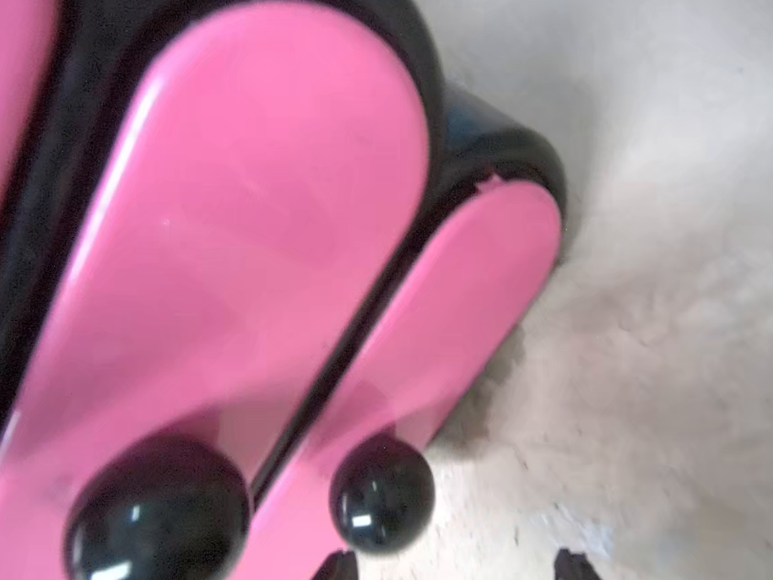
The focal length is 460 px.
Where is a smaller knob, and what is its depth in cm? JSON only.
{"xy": [383, 487], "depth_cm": 11.8}
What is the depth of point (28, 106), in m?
0.050
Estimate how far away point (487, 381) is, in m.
0.160
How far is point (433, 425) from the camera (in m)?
0.153
